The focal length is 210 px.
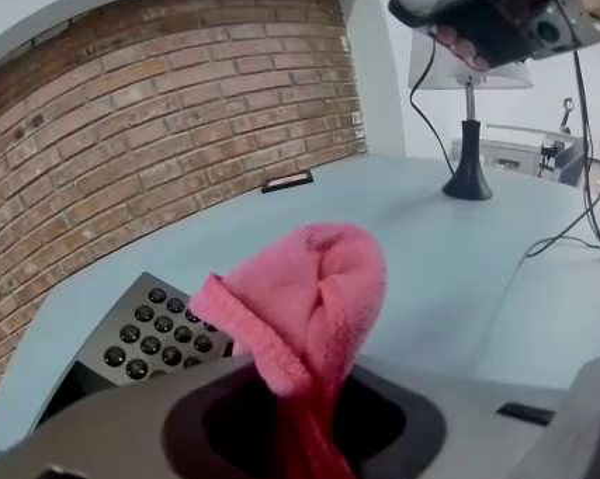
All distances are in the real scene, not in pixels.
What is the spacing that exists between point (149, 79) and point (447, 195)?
776 millimetres

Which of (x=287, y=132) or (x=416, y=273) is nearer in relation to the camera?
(x=416, y=273)

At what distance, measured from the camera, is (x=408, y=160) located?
63.0cm

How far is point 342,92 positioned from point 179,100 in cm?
58.3

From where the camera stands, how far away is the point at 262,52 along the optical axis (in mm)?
540

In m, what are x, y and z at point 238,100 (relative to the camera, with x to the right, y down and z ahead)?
(-0.182, -0.425, 0.564)

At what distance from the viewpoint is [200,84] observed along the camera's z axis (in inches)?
19.45

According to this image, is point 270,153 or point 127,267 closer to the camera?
point 127,267

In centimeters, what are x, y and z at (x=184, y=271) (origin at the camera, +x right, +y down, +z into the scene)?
(-19.8, 5.5, 33.2)

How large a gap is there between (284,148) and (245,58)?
31.7cm

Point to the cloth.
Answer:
[309,302]

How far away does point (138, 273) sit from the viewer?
362 millimetres

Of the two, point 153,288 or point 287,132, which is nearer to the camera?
point 153,288

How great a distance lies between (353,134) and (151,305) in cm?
90.9

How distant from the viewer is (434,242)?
26.1cm

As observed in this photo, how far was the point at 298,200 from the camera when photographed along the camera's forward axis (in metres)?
0.499

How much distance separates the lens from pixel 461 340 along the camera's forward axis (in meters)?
0.144

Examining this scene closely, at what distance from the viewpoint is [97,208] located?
45.1 cm
